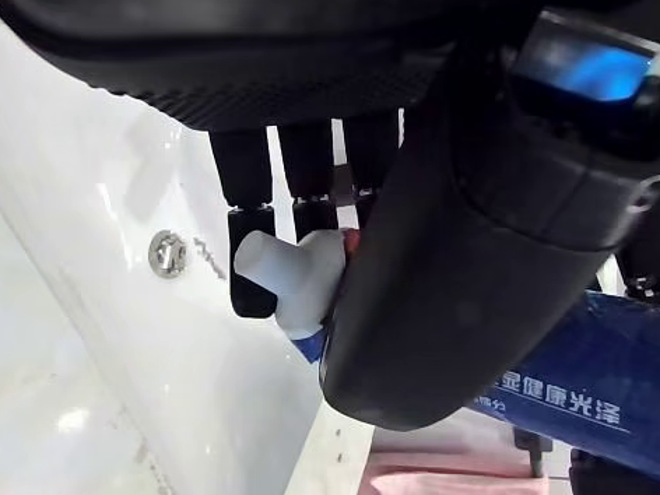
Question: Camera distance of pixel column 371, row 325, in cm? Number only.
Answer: 7.8

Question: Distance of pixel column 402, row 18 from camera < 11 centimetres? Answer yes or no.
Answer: yes

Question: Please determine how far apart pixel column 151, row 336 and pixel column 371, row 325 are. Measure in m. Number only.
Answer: 0.310

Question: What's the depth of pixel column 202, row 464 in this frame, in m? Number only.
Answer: 0.377

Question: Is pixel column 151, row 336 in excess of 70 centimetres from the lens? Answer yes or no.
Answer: no

